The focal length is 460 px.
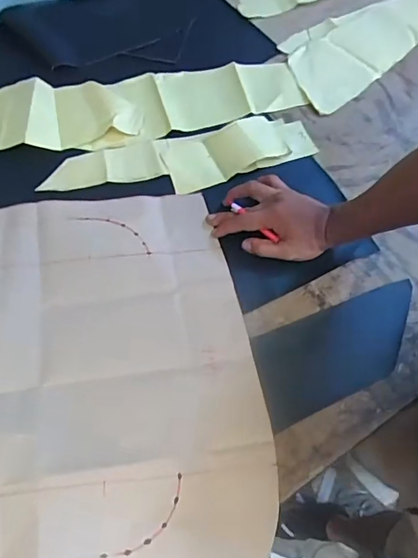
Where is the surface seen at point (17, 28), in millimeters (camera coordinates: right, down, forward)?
(-361, -467, 842)

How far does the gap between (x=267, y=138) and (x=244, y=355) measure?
353mm

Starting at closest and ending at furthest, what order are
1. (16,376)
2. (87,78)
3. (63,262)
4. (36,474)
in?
(36,474), (16,376), (63,262), (87,78)

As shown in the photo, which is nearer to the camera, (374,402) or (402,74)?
(374,402)

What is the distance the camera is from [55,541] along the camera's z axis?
0.430m

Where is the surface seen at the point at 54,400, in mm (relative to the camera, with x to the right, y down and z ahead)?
(-175, 138, 502)

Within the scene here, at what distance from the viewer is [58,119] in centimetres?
71.3

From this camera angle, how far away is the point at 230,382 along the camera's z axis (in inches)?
20.72

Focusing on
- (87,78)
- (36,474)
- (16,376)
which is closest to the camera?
(36,474)

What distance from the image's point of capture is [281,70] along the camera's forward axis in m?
0.803

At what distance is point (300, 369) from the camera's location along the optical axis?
584mm

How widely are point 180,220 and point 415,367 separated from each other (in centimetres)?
35.2

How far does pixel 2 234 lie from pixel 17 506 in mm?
343

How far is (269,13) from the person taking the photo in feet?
2.876

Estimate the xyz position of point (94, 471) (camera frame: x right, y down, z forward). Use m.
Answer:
(-0.120, 0.200, 0.462)

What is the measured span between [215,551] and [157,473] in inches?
3.65

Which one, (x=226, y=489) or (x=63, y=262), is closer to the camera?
(x=226, y=489)

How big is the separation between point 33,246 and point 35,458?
27.1cm

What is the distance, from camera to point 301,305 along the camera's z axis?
0.593 meters

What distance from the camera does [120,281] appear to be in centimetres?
58.5

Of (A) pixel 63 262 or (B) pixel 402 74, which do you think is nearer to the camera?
(A) pixel 63 262

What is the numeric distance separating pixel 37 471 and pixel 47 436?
36 millimetres

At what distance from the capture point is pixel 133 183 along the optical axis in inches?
26.65
